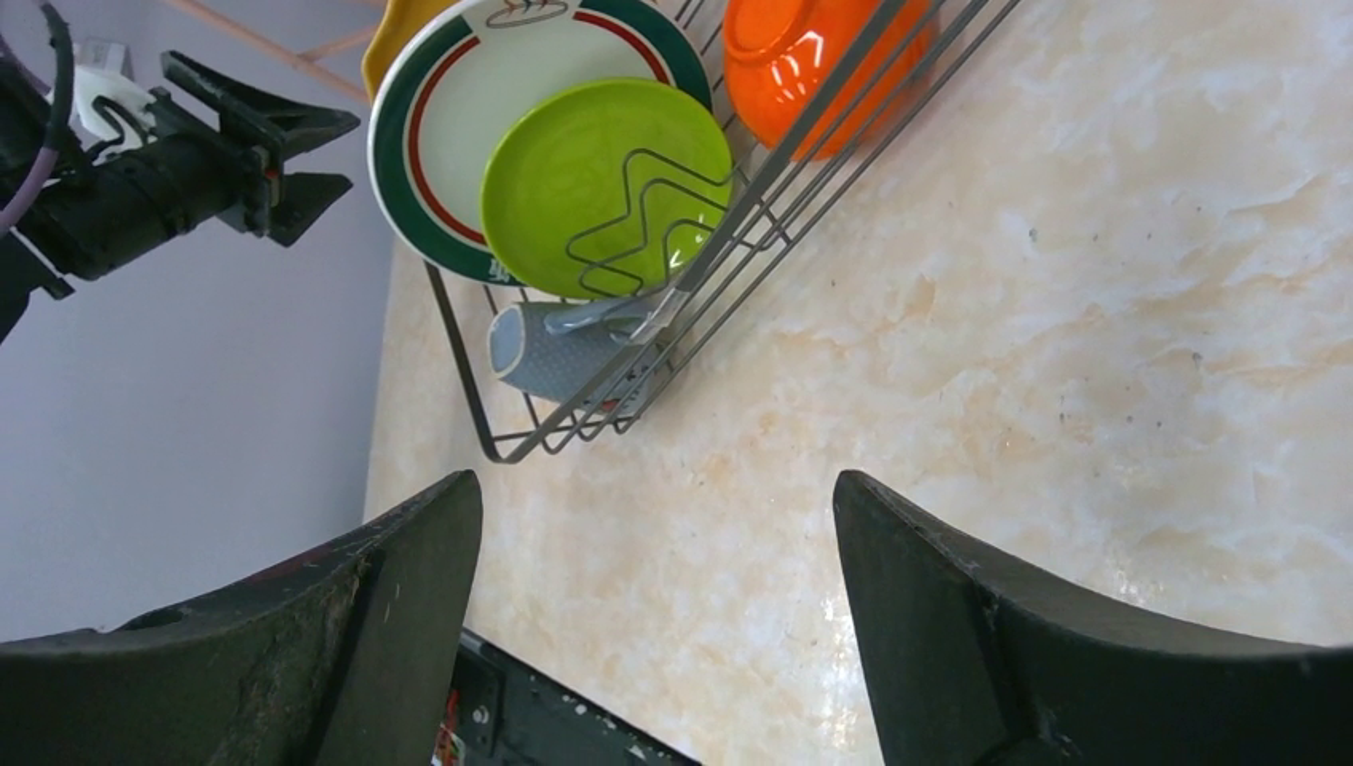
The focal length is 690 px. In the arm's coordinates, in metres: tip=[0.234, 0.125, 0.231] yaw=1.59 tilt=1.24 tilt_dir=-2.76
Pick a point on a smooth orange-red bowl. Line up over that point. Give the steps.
Smooth orange-red bowl: pixel (787, 35)
Going straight down, the gripper lands at: (1019, 513)
Offset right in the picture ~ -0.052 m
Offset up in the picture ~ 0.218 m
Picture right, in the arm's axes = (cos(yaw), sin(yaw)) = (cos(1.59), sin(1.59)) = (-0.019, 1.000)
Picture up, in the arm's axes = (-sin(yaw), cos(yaw)) = (-1.000, -0.019)
Move = offset right * picture right + offset up * picture up = -0.052 * (-0.019, 1.000) + 0.218 * (-1.000, -0.019) = (-0.217, -0.056) m
Goal = tip + move = (0.234, 0.125) + (-0.217, -0.056) = (0.017, 0.069) m
Distance to move = sqrt((-0.217)**2 + (-0.056)**2) = 0.224 m
Lined up already (within 0.02 m)? 0.224 >= 0.02, so no
